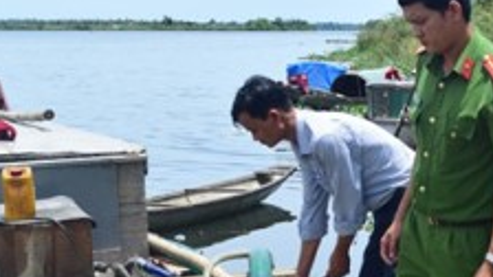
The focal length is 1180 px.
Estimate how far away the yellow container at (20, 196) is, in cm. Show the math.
Edge pixels: (16, 164), (21, 220)
Real size ~ 30.5 cm
Size in the image = sqrt((21 - 16)**2 + (220 - 164)**2) = 56 px
Distance from the camera = focal length * real size / size in the image = 1180 * 30.5 / 56 = 642.7 cm
